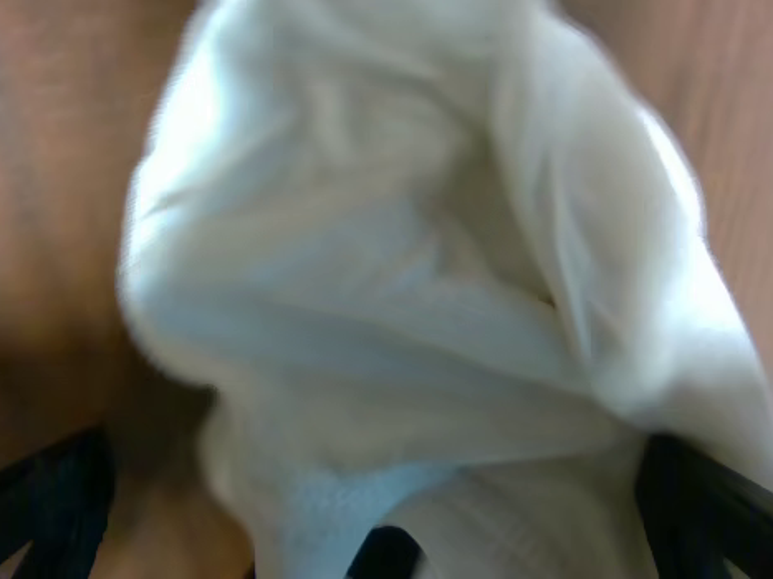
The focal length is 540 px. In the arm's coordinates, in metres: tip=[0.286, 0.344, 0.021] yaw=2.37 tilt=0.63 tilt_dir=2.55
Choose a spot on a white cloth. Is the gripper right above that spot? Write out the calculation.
White cloth: at (417, 263)
Where the gripper would land: (372, 475)
Gap right in the image ≈ 0.014 m
Gap up in the image ≈ 0.036 m
Image right, in the arm's axes = (cos(yaw), sin(yaw)) = (cos(2.37), sin(2.37)) = (-0.717, 0.697)
Image up, in the arm's axes = (-sin(yaw), cos(yaw)) = (-0.697, -0.717)
Move = gap right × image right + gap up × image up = 0.014 × (-0.717, 0.697) + 0.036 × (-0.697, -0.717) = (-0.035, -0.016) m
Target = tip + move = (0.286, 0.344) + (-0.035, -0.016) = (0.251, 0.328) m
Length of the move = √((-0.035)² + (-0.016)²) = 0.038 m
Lined up (within 0.02 m)? 0.038 ≥ 0.02, so no
